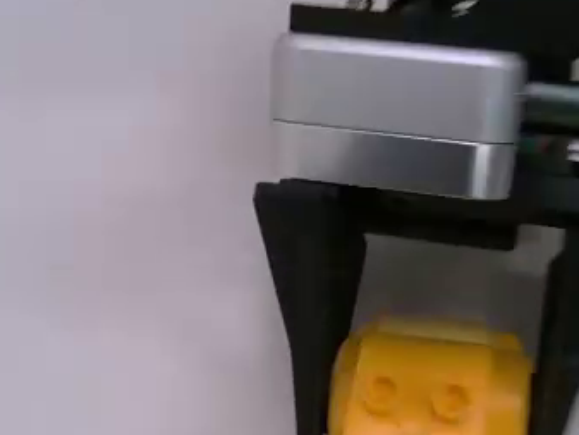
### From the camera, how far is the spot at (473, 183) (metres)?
0.116

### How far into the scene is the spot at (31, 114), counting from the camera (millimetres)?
316

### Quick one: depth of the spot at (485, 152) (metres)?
0.114

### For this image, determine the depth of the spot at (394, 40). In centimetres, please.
11.7

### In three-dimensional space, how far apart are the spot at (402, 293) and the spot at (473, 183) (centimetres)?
12.1

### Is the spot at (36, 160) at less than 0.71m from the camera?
Yep

